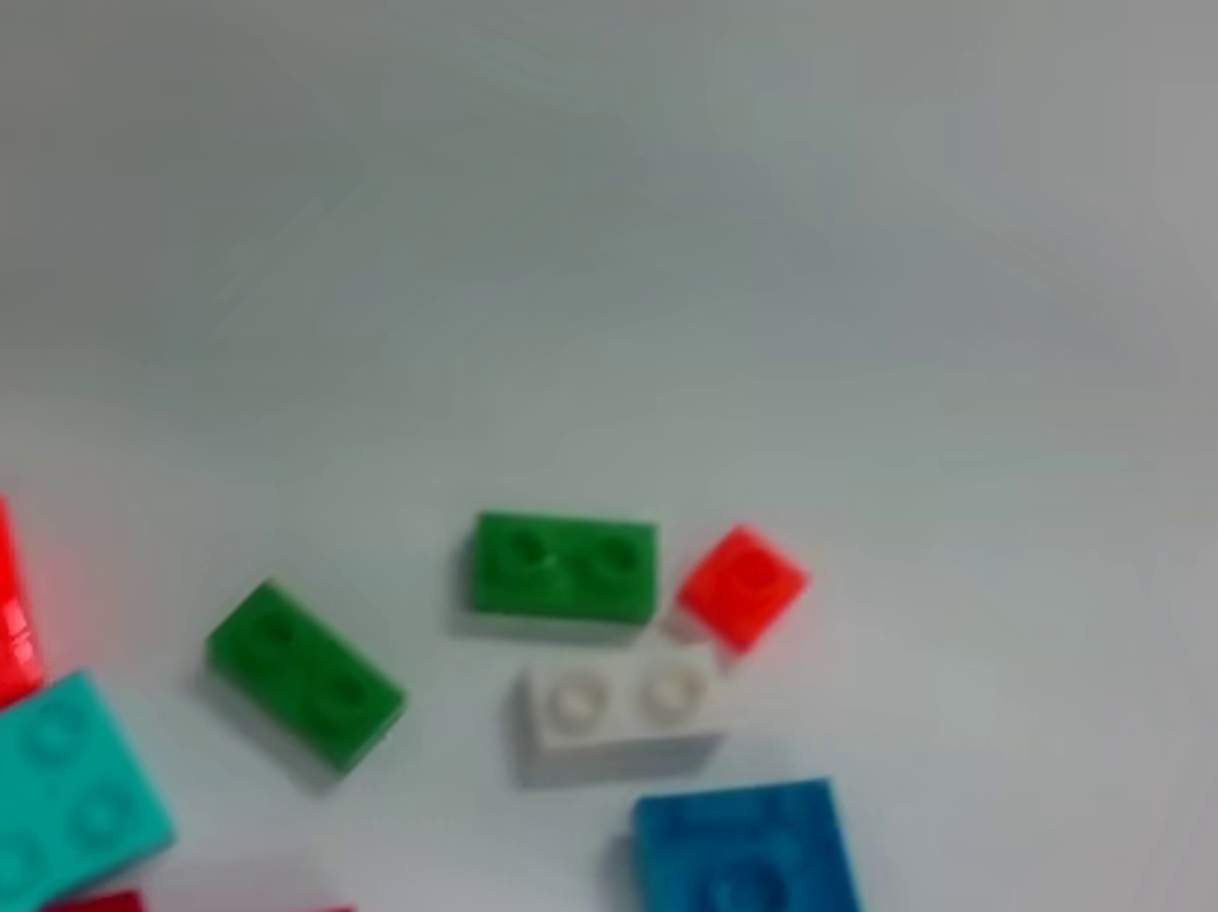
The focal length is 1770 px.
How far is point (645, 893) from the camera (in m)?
0.29
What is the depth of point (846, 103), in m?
0.35
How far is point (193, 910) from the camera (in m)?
0.28
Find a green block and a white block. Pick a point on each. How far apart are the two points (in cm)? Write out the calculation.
Green block: pixel (287, 662), depth ≈ 28.8 cm
White block: pixel (592, 703), depth ≈ 28.7 cm
Gap in the image plane ≈ 5.0 cm
Depth gap = 28.8 − 28.7 = 0.1 cm
Straight-line distance = √(gap in the image plane² + depth gap²) = √(5.0² + 0.1²) = 5.0 cm
